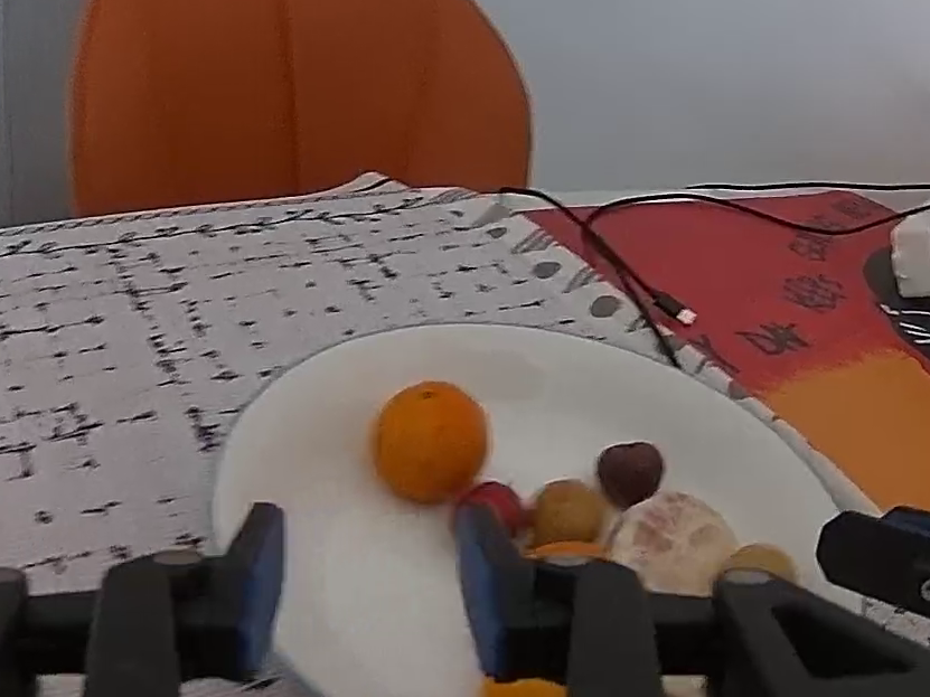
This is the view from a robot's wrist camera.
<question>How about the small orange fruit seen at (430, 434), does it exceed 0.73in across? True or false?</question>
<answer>True</answer>
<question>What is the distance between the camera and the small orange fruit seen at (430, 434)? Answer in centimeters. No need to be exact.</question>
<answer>27</answer>
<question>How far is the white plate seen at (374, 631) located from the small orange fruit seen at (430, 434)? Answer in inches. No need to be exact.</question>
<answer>3</answer>
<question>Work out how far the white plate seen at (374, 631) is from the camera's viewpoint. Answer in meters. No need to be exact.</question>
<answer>0.23</answer>
